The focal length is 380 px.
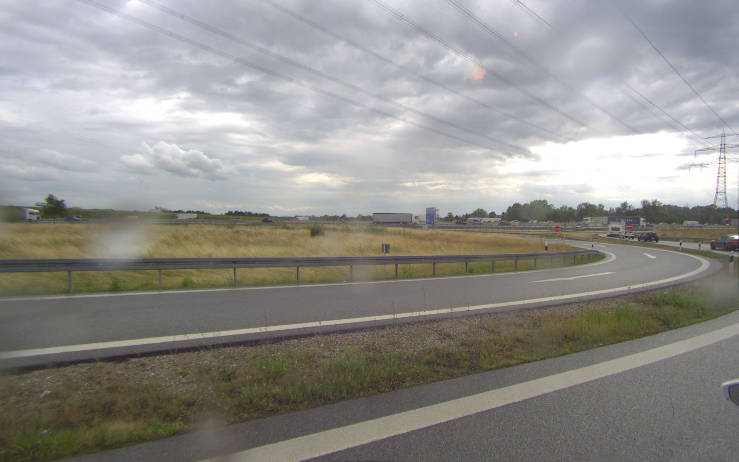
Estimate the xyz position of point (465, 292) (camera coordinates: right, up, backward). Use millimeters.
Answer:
(2315, -1415, -9453)

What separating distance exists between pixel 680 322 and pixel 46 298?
12.4m

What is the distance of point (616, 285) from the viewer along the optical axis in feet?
36.2

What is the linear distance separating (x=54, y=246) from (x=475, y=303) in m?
24.6

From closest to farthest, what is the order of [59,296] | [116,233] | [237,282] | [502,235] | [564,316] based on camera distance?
[564,316] → [59,296] → [237,282] → [116,233] → [502,235]

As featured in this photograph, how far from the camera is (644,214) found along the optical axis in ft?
166

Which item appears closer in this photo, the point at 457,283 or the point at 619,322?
the point at 619,322

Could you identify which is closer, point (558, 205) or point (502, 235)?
point (502, 235)

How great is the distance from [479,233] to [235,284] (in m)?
44.1

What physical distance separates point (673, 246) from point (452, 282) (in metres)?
37.7

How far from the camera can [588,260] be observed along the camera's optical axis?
2284cm

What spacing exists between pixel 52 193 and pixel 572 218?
293ft

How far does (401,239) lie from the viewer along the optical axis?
101 ft

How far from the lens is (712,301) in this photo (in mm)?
9248

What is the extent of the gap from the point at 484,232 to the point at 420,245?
24.5 metres

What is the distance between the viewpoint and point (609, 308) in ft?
24.4

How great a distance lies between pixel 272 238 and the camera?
34.7 meters

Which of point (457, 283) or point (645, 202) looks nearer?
point (457, 283)

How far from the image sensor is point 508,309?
7.46 m

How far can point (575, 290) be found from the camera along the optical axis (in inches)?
388

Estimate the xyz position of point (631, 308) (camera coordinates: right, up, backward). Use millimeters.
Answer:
(4957, -1371, -7247)

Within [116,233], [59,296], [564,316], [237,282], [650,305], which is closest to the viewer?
[564,316]

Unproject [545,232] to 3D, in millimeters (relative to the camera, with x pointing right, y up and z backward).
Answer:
(24445, 190, -53390)
